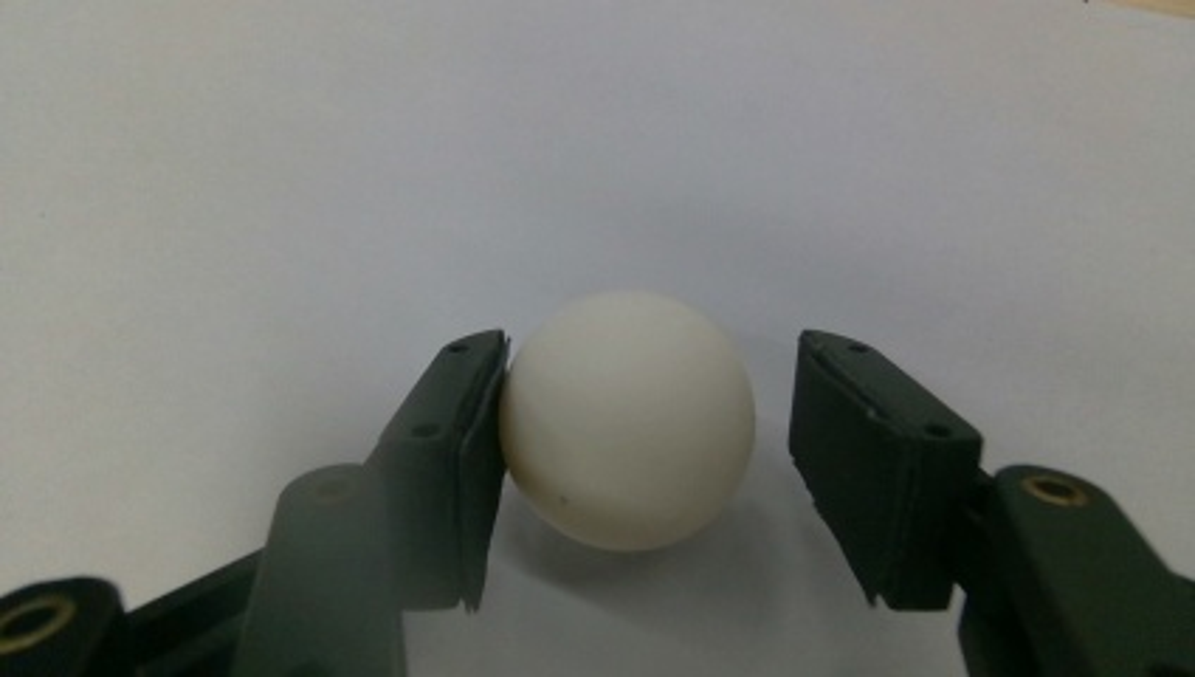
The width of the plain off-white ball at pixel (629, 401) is 3.2 cm.
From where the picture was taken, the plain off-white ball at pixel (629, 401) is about 7.6 cm away.
